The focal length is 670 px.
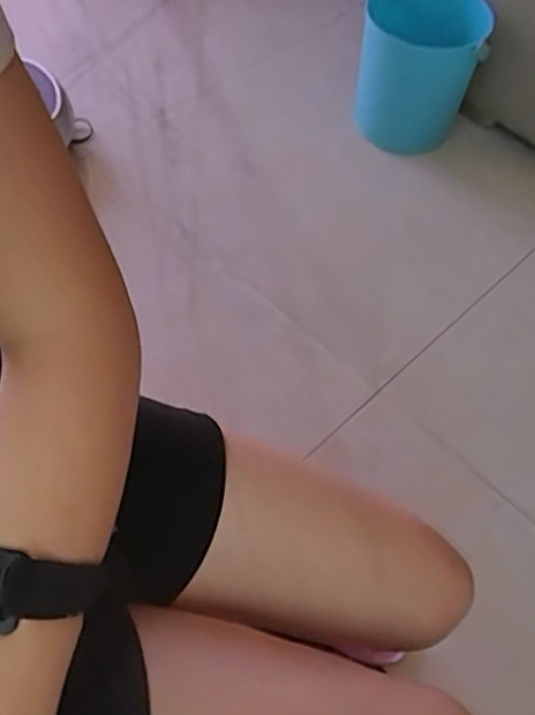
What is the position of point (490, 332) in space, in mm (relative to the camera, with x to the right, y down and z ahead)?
(407, -45, 1231)

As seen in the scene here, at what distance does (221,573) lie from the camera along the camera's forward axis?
0.442 metres

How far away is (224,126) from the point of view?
193.1cm

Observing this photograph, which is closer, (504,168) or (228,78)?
(504,168)

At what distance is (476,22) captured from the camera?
48.03 inches

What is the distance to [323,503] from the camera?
46.5 centimetres

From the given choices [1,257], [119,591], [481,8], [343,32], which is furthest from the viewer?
[343,32]

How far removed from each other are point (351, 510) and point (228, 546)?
91 millimetres

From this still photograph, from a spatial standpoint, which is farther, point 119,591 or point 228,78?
point 228,78

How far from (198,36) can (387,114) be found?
84.5 cm

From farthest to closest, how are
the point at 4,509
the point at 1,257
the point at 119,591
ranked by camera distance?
the point at 119,591 → the point at 4,509 → the point at 1,257

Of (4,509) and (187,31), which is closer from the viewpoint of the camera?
(4,509)

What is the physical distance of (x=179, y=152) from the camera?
195.9 cm

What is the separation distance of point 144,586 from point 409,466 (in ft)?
2.439

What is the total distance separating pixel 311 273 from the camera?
1574 mm

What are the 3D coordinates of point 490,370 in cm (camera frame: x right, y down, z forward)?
(38.9, 2.4, 117.5)

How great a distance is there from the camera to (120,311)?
34.1 cm

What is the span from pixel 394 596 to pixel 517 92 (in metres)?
1.190

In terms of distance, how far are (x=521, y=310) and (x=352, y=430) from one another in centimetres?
39.6

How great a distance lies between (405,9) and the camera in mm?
1279

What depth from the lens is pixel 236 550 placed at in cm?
44.3

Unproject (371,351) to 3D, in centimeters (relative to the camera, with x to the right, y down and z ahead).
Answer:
(20.6, -1.2, 132.7)

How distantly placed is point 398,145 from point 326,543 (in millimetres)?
1160
